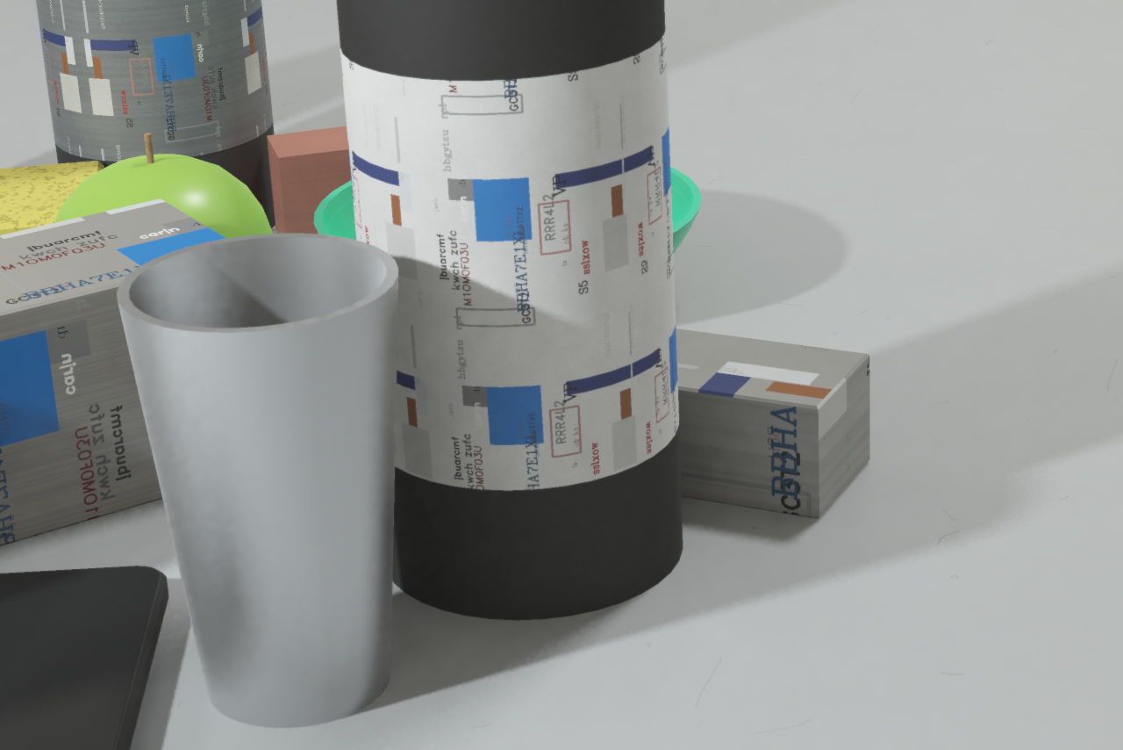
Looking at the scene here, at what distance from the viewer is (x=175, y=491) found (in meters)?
0.624

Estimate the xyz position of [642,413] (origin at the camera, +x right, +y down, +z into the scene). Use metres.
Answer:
(0.022, 0.010, 0.685)

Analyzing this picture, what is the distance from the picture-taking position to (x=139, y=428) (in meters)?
0.766

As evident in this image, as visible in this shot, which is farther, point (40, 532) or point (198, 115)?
point (198, 115)

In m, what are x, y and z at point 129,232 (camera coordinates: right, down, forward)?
(-0.137, -0.045, 0.791)

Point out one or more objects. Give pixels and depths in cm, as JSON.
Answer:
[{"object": "cup", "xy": [275, 462], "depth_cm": 60.9}]

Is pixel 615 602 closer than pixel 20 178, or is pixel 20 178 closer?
pixel 615 602

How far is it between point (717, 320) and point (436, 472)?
23.4 centimetres

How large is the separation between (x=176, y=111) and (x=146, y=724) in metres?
0.371

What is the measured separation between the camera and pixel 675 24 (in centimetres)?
127.8

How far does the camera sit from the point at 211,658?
64.6 centimetres

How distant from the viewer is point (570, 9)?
631 mm

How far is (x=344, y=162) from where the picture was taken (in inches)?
38.42

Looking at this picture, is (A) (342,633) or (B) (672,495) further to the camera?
(B) (672,495)

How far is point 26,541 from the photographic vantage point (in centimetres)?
75.5

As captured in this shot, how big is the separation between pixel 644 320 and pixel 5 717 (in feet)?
0.650

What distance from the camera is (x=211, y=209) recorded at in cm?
84.3

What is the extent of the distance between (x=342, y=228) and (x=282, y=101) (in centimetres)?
27.8
